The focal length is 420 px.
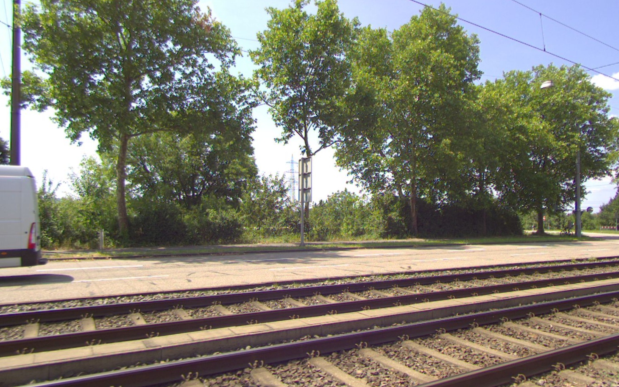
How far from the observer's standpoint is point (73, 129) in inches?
970

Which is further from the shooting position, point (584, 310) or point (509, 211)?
point (509, 211)

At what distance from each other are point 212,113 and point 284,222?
9.60 metres

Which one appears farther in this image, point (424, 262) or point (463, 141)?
point (463, 141)

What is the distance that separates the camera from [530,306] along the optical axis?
669cm

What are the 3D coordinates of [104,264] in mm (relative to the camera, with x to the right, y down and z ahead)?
(-6523, 2155, 13086)

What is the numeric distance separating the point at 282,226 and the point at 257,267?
54.9 feet

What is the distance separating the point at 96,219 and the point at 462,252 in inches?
547

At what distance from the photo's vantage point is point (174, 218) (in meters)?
23.9

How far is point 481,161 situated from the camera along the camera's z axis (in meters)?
37.0

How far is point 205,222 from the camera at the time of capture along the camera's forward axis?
25.2m

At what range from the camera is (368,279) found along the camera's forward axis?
8.93 m

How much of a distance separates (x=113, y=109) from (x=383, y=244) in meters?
15.3

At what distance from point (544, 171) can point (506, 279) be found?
115 feet

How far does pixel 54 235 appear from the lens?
1022 centimetres

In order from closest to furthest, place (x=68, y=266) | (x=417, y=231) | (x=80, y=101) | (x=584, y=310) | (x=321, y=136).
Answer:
(x=584, y=310)
(x=68, y=266)
(x=80, y=101)
(x=321, y=136)
(x=417, y=231)

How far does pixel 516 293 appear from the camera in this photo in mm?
7520

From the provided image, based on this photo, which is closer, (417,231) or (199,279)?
(199,279)

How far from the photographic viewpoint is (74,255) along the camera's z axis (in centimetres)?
1044

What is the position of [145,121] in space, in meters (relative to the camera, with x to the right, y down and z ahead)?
(-7.63, -3.20, 19.32)

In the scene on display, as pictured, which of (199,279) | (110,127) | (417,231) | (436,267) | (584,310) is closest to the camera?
(584,310)

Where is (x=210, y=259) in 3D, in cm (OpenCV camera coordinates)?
(-351, 226, 1461)

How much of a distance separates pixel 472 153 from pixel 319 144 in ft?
41.0
